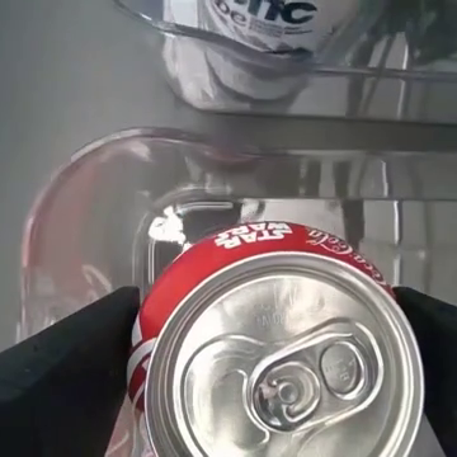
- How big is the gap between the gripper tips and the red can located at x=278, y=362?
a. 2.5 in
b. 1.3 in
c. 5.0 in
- b
